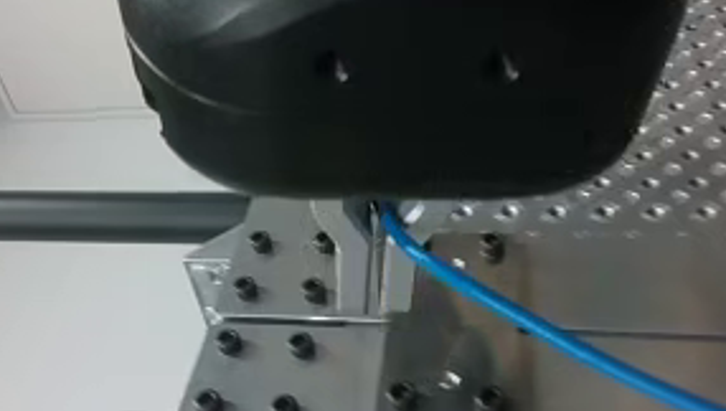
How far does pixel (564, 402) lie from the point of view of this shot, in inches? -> 10.6
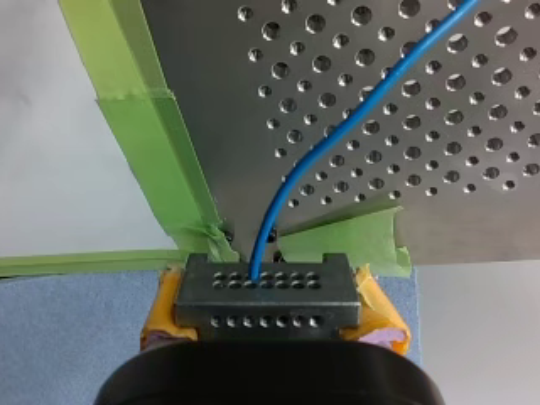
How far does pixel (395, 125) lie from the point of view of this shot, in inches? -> 10.5
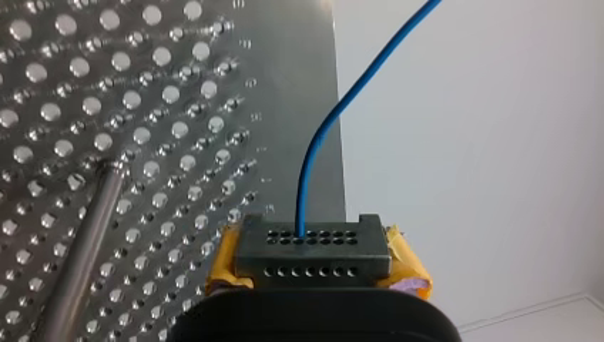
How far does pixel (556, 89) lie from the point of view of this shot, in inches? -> 41.9
